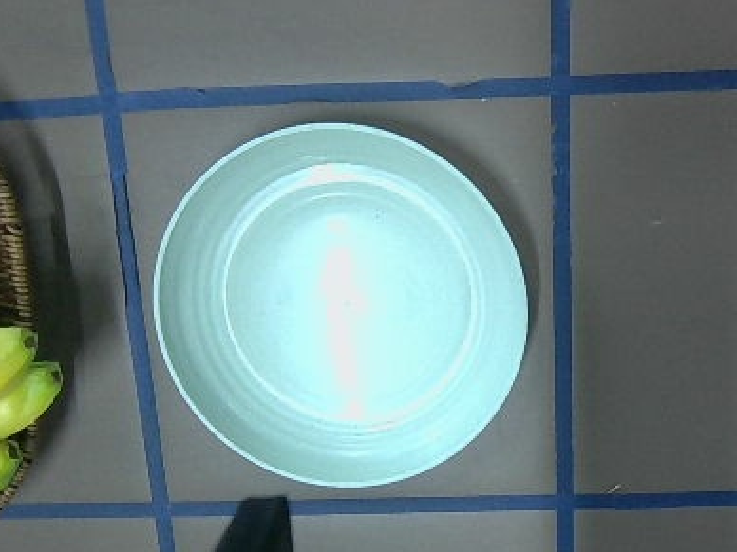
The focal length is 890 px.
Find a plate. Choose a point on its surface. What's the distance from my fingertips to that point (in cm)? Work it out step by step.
Where the fingertips would meet: pixel (557, 513), depth ~ 15.9 cm
Plate: pixel (340, 308), depth ~ 48.4 cm
Forward = object depth - fingertip depth = 48.4 - 15.9 = 32.5 cm
Right of the fingertips ~ -9.5 cm
Down from the fingertips ~ -3.3 cm
Straight-line distance = sqrt(forward**2 + right**2 + down**2) = sqrt(32.5**2 + (-9.5)**2 + (-3.3)**2) = 34.0 cm
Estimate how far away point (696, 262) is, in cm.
48.1
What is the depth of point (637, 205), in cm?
47.4
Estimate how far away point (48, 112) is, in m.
0.47
